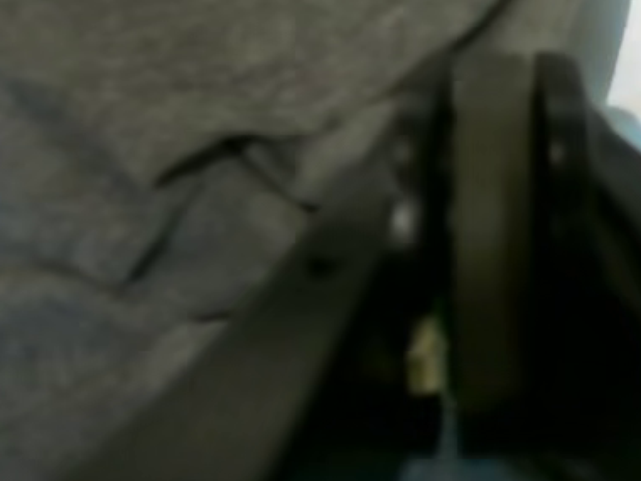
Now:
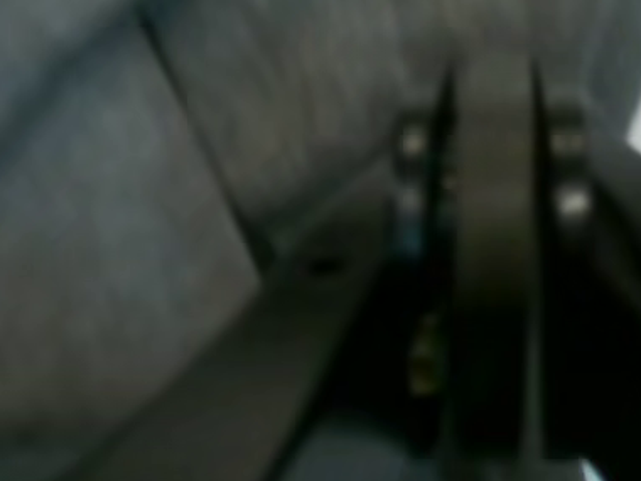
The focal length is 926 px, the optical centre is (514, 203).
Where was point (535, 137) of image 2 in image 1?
on the gripper
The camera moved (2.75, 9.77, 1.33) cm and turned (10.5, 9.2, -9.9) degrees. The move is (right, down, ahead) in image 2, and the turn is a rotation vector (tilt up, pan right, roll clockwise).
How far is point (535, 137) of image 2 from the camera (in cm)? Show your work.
Same point in image 1: it moves with the camera, so can't triangulate
Depth ≈ 10.2 cm
